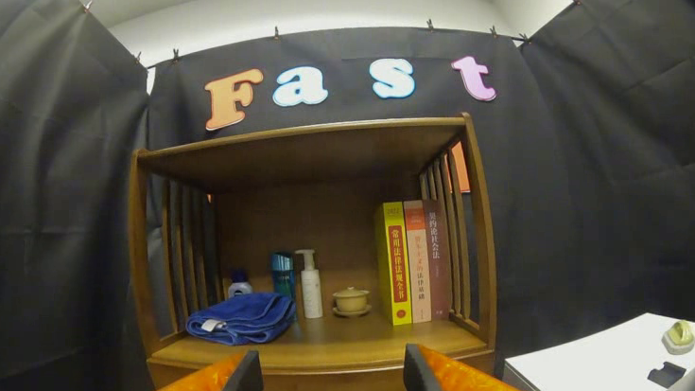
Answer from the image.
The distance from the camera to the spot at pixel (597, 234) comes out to 1.10 meters.
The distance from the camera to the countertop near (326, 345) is 0.47 meters.
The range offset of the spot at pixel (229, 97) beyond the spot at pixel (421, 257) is 0.81 meters.
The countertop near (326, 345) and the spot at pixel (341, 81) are 1.32 meters apart.
